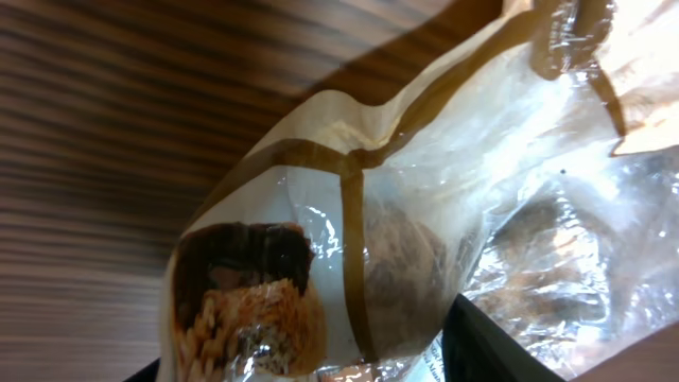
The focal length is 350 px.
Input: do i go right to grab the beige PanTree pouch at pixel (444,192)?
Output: Yes
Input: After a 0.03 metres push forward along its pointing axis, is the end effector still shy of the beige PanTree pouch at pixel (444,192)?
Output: No
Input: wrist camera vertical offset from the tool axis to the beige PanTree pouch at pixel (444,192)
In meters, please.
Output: 0.032 up
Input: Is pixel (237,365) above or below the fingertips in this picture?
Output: Below
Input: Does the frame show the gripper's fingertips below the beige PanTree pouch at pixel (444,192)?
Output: Yes
